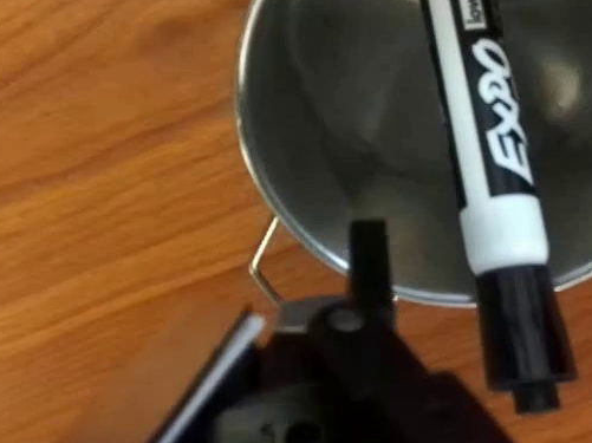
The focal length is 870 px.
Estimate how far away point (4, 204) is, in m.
0.251
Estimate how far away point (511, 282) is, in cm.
16.4
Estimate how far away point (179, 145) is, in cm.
24.2
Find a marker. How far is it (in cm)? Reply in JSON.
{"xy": [525, 341], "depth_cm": 16.0}
